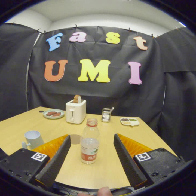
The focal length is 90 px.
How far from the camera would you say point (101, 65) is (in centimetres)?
92.5

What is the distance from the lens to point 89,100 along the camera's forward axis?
920mm

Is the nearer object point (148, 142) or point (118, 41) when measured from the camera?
point (148, 142)

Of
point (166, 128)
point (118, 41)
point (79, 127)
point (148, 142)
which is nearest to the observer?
point (148, 142)

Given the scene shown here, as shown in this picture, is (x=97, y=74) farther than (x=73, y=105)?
Yes

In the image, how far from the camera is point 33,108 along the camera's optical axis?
3.239 feet

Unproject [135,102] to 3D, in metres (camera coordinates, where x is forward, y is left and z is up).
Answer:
(0.912, -0.404, -0.049)

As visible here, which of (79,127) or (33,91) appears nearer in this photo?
(79,127)

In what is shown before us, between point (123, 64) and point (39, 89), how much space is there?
3.548 feet

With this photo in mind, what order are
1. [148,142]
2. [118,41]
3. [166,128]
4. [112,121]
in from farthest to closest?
[118,41], [166,128], [112,121], [148,142]

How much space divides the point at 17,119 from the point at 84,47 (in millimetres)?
1140

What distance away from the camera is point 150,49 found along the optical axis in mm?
861

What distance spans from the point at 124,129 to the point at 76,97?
452mm

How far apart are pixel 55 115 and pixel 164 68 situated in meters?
1.370

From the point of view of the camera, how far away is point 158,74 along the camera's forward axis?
0.878 metres

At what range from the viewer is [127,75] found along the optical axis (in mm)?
894

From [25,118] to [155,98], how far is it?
132.7cm

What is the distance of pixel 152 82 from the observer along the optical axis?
0.894 meters

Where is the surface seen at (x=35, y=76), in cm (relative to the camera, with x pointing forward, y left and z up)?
(95.9, 84.0, 34.5)

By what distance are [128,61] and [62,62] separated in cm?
78.1

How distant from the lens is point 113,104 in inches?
36.15

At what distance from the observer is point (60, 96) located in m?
0.944

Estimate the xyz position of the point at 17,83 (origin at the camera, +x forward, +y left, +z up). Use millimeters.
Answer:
(814, 1060, 238)
